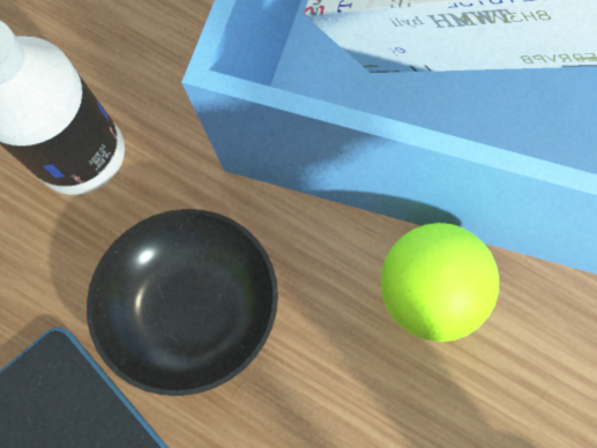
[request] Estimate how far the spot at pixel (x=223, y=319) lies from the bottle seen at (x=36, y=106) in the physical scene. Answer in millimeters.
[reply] Looks like 156mm.
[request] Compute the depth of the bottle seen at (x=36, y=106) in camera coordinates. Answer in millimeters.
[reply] Maybe 412mm.
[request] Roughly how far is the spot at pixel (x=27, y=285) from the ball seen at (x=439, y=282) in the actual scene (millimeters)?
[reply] 251mm
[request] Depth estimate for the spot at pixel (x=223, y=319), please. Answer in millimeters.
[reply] Approximately 471mm.
